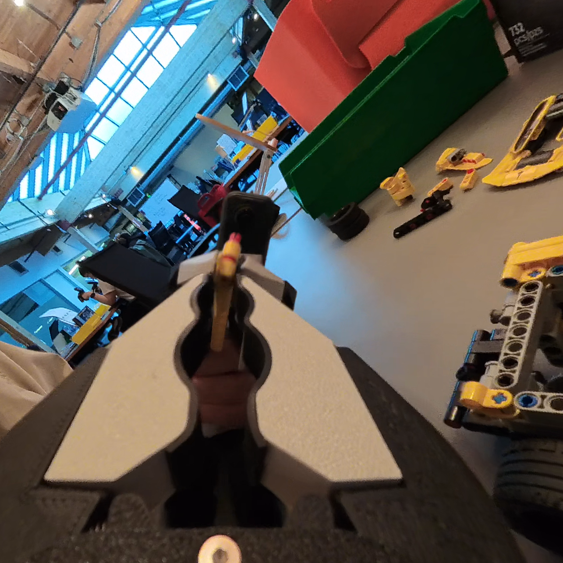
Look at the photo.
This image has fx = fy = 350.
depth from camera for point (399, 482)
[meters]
0.064
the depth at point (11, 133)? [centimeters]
437.9
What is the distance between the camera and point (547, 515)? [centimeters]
12.2
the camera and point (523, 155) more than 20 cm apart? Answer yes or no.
yes
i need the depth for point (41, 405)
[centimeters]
6.8
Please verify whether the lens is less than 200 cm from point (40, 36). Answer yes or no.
no
